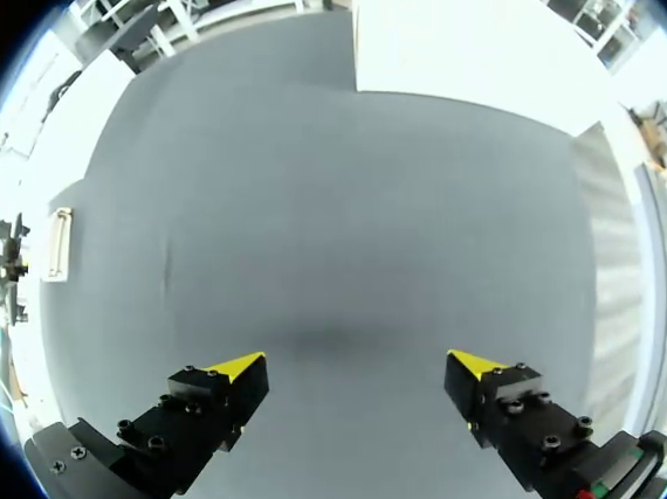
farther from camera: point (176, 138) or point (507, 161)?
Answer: point (176, 138)
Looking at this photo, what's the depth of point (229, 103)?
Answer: The camera is 28.4 cm from point (229, 103).
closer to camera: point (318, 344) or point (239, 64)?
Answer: It's point (318, 344).
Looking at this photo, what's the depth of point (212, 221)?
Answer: Around 24.7 cm.
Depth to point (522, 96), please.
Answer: About 21.3 cm.
